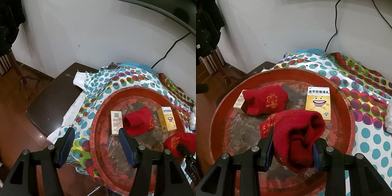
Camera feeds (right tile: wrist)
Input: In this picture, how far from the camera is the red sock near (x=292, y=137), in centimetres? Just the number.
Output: 8.3
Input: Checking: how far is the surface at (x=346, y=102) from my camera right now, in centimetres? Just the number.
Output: 18.6
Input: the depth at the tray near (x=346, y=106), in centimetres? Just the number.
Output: 18.2
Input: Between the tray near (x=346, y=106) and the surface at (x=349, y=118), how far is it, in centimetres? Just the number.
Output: 2.4
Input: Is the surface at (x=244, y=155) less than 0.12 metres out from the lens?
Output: Yes
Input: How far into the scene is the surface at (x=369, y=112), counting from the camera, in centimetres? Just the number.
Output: 20.4
